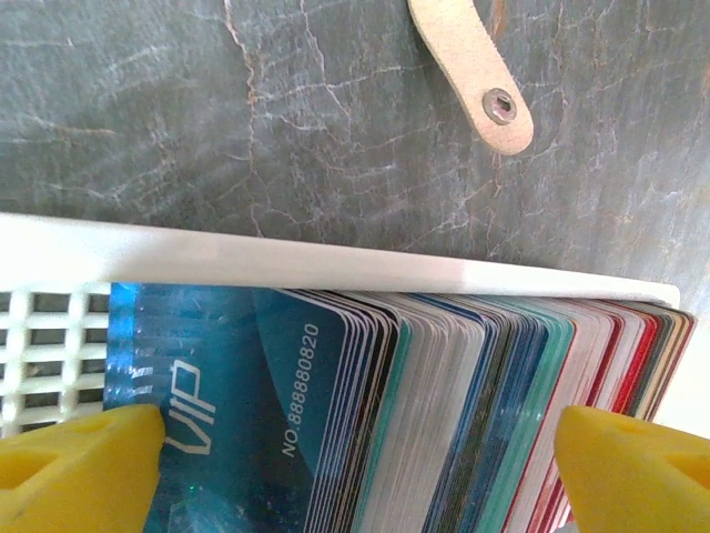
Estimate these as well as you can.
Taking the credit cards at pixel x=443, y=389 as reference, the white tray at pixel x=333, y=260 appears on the left side in the photo.
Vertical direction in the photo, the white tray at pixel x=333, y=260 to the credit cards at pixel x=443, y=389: down.
